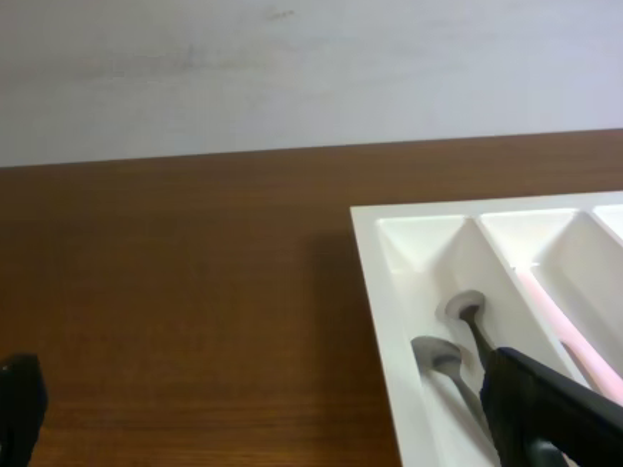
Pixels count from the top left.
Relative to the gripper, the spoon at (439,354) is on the right.
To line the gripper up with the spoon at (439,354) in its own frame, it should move 11 cm right and 14 cm down.
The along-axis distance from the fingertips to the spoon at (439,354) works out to 15 cm.
